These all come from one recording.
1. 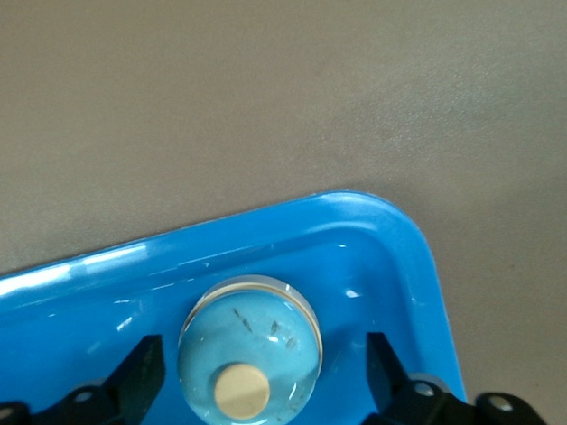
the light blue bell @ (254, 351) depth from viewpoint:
12.9 centimetres.
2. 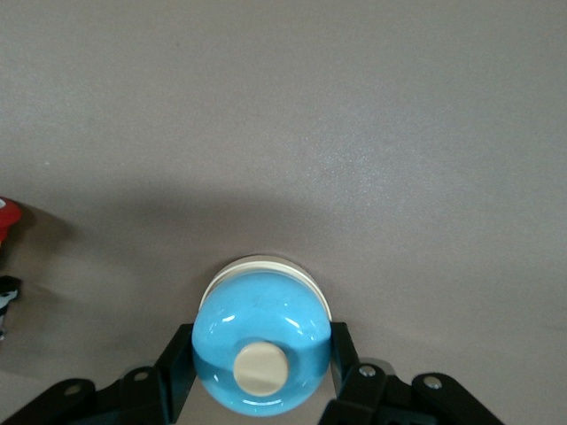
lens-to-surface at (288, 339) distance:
12.9 centimetres.
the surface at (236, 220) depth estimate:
16.0 centimetres.
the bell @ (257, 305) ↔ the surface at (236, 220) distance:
4.5 centimetres.
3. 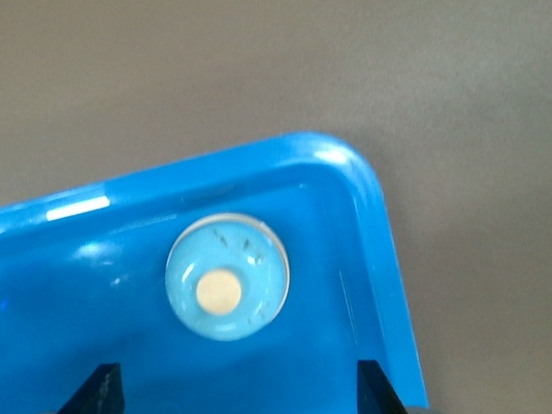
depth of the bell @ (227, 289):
17.4 centimetres.
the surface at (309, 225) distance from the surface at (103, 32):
15.1 centimetres.
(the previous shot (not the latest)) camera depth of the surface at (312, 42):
15.6 centimetres.
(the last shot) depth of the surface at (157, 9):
21.3 centimetres.
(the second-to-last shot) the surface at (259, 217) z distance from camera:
16.1 centimetres.
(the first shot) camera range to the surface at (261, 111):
16.2 centimetres.
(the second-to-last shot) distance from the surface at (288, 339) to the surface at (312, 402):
6.1 centimetres.
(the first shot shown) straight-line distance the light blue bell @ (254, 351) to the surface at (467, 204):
11.7 centimetres.
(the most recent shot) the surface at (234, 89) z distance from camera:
21.4 centimetres.
